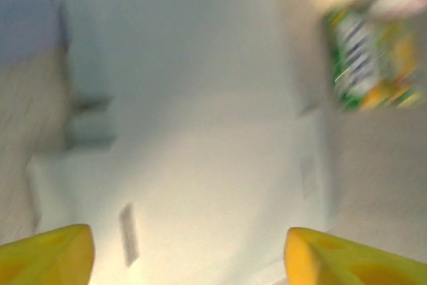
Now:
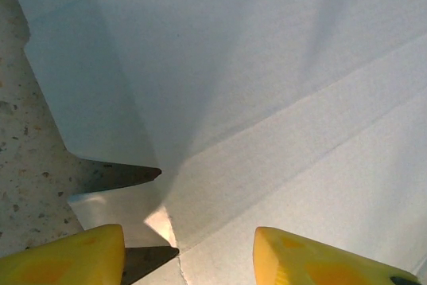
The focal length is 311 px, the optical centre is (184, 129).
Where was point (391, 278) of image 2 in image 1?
on the gripper
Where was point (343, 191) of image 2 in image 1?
[262, 189]
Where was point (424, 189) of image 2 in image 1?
[329, 201]
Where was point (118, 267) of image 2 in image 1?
on the gripper
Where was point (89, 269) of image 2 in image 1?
on the gripper
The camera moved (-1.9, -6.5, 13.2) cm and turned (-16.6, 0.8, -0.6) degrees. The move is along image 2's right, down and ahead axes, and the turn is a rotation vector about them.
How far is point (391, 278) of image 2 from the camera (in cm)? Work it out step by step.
Same point in image 1: it moves with the camera, so can't triangulate
Depth ~ 6.2 cm
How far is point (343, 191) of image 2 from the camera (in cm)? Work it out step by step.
Same point in image 1: (262, 189)
Lens distortion: small
Without the rotation = (262, 189) rotated by (16.6, -0.8, 0.6) degrees = (256, 99)
Parallax in y = 99 - 191 = -92 px
Pixels from centre = 99 - 129 = -30 px
Depth = (focal length * move down - pixels from centre * move ahead) / parallax = (311 * (-6.5) - (-30) * 13.2) / (-92) = (-2021.5 - (-396)) / (-92) = -1625.5 / (-92) = 17.7 cm
